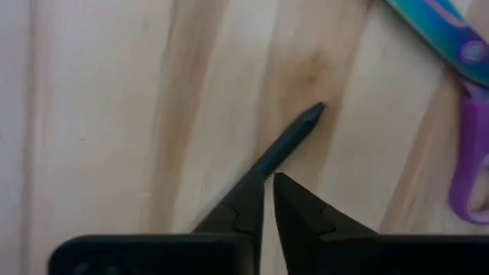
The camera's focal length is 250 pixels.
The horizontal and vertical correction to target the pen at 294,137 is 13mm to the right and 16mm up.
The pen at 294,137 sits 118mm from the camera.
